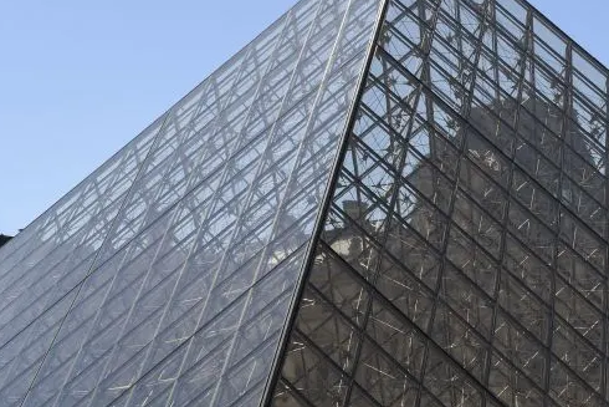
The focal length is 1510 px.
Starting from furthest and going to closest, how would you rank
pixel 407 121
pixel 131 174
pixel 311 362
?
pixel 131 174 → pixel 407 121 → pixel 311 362

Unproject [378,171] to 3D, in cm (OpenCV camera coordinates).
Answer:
(85, -37, 1735)

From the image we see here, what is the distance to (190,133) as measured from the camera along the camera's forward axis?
80.6 ft

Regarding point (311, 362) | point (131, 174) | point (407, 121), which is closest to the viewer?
point (311, 362)

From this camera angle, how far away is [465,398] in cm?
1518

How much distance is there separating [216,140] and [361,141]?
5.58 metres

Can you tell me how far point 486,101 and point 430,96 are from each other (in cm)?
125

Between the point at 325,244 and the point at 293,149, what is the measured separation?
3.54 meters

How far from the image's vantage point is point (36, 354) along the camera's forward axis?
19.0 metres

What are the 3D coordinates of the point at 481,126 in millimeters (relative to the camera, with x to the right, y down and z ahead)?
(2312, -1009, 19623)

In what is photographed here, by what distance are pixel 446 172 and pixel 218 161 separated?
4576 mm

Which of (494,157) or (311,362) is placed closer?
(311,362)

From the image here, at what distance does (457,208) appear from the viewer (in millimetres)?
17804

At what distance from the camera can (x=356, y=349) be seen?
14.8m

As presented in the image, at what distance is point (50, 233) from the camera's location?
25.9m

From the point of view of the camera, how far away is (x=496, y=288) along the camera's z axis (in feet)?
56.0

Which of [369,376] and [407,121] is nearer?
[369,376]

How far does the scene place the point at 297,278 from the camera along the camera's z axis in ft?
50.1

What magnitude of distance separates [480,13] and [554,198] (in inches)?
180

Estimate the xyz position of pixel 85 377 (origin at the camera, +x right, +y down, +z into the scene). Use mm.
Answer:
(-2445, 1947, 17100)

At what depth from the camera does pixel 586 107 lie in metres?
21.9

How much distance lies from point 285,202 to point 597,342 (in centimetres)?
396
